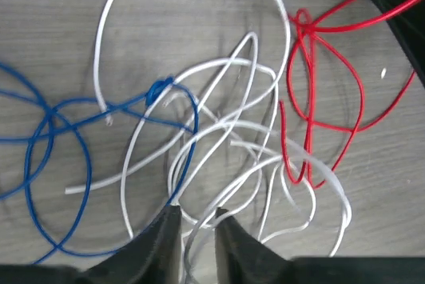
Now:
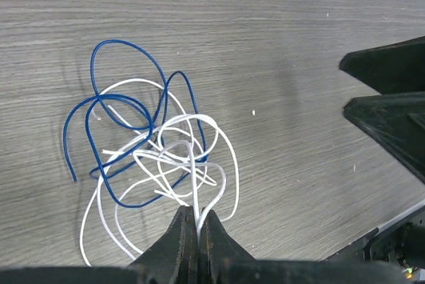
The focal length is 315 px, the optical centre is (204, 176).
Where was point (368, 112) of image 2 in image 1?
moved
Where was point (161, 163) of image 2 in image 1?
[224, 138]
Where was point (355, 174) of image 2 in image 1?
out of view
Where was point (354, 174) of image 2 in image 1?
out of view
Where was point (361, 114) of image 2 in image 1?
moved
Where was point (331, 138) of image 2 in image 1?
out of view
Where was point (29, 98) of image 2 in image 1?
out of view
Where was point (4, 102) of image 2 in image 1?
out of view
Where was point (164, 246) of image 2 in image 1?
on the gripper
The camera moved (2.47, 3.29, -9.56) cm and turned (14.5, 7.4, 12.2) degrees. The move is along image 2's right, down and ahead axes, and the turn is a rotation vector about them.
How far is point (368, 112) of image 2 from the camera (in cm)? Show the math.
Same point in image 1: it moved, so can't triangulate
Estimated depth ≈ 18.8 cm
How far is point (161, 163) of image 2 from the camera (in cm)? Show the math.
Same point in image 1: (224, 138)
Lens distortion: small
Without the rotation = (224, 138) rotated by (-14.5, -7.4, -12.2) degrees = (183, 219)
Shift in y = 219 - 163 = 56 px
Pixels from centre = 219 - 176 = 43 px
Depth = (focal length · move down - pixels from centre · move ahead) / shift = (315 · 3.29 - 43 · (-9.56)) / 56 = (1036.35 - (-411.08)) / 56 = 1447.43 / 56 = 25.8 cm
